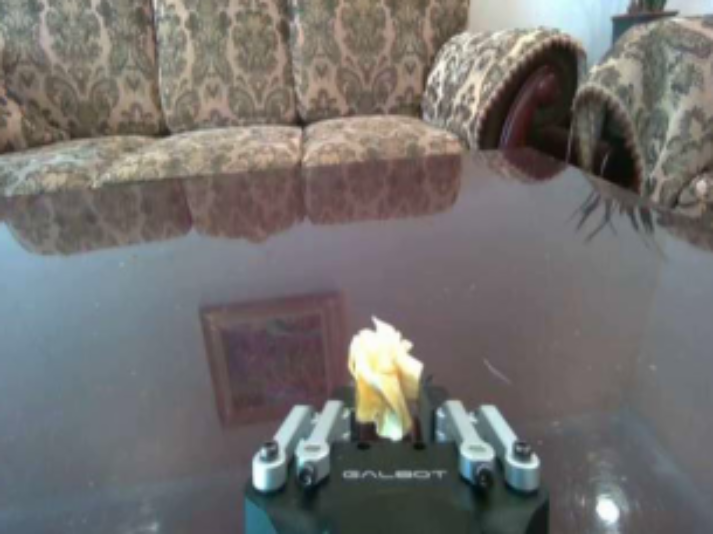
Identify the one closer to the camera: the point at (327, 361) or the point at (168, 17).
The point at (327, 361)
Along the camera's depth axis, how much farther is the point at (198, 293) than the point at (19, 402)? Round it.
Roughly 4 inches
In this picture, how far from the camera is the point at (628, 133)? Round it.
Roughly 37 inches
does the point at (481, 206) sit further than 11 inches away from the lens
Yes
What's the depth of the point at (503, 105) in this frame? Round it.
Roughly 44 inches
